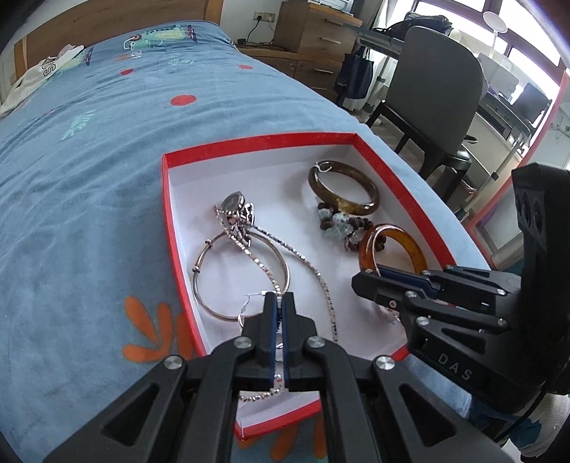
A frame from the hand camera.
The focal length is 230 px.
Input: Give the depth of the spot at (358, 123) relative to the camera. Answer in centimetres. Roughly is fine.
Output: 37cm
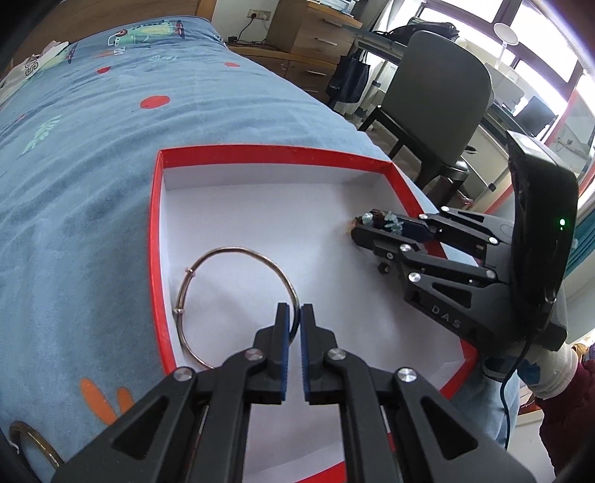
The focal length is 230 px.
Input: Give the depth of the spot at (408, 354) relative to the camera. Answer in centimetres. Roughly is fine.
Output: 14cm
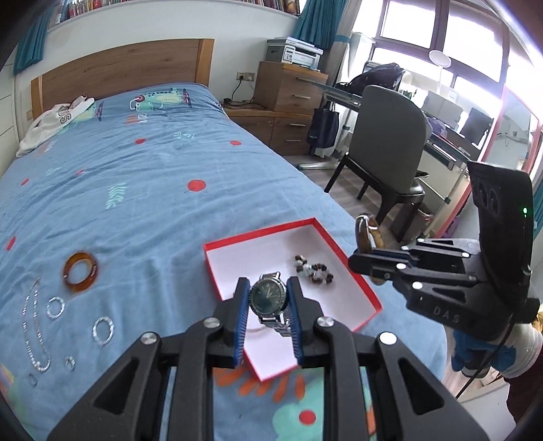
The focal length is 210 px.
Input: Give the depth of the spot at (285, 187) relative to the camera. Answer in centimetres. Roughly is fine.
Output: 51cm
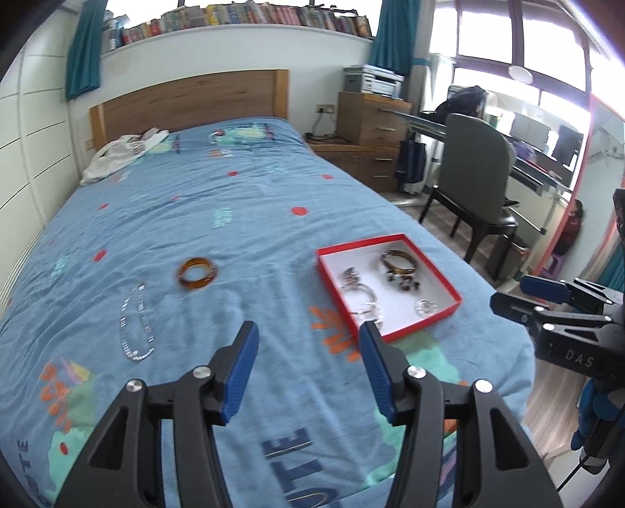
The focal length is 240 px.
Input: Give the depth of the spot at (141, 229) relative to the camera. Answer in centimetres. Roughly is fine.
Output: 53cm
